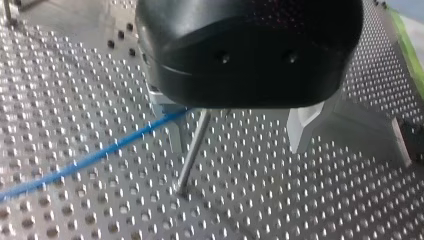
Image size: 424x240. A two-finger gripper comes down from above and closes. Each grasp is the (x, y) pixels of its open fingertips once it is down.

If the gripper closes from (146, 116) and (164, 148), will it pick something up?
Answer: Yes

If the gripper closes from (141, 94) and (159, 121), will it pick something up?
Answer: No

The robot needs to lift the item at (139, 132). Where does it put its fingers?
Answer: [[84, 153], [167, 130]]

